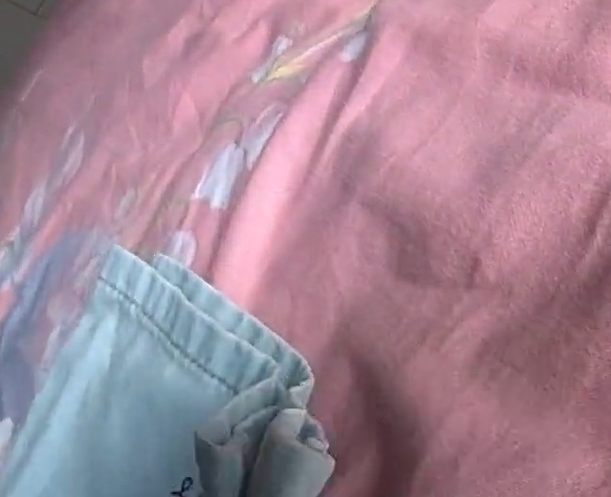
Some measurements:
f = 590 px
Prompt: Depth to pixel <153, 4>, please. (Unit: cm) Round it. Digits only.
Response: 41

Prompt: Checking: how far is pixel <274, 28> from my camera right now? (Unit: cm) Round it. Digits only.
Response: 25

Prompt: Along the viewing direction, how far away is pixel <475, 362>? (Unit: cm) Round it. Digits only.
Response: 10

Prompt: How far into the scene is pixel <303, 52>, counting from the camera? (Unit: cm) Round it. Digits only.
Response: 22

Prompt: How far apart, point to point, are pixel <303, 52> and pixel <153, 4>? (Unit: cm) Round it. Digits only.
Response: 25

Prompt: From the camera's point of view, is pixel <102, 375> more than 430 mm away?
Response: no

